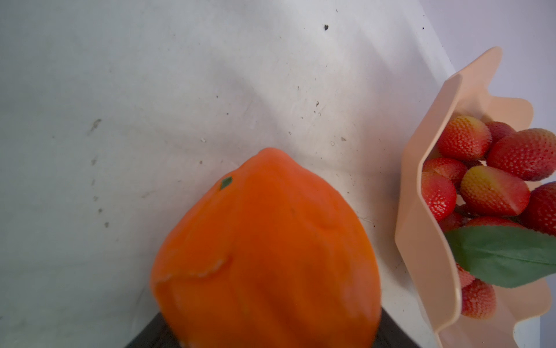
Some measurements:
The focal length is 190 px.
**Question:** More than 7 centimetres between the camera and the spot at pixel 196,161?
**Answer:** yes

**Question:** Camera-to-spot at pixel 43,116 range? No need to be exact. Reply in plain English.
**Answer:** I'd estimate 7 centimetres.

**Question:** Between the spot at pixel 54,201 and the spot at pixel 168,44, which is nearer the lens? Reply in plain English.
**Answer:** The spot at pixel 54,201 is closest.

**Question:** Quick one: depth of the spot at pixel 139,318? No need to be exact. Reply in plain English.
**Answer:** 9 centimetres.

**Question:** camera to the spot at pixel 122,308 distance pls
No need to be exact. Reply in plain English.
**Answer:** About 8 centimetres from the camera.

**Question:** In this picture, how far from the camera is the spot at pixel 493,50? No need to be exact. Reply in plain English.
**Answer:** The spot at pixel 493,50 sits about 15 centimetres away.

